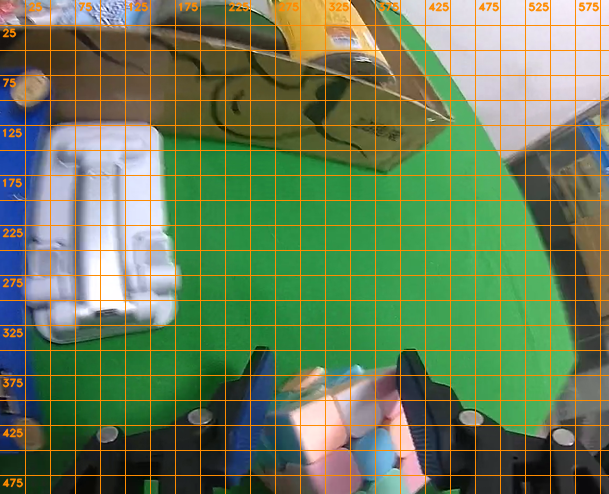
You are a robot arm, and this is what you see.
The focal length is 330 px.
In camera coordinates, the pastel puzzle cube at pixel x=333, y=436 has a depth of four inches.
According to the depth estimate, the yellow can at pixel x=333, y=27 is six inches from the camera.
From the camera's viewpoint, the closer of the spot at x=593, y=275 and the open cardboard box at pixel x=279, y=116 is the open cardboard box at pixel x=279, y=116.
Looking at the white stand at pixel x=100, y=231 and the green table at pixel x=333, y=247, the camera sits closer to the white stand.
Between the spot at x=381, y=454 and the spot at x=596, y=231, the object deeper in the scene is the spot at x=596, y=231.
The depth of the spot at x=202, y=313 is five inches.
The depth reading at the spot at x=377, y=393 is four inches.
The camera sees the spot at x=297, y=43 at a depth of six inches.
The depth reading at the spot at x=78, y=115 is five inches.
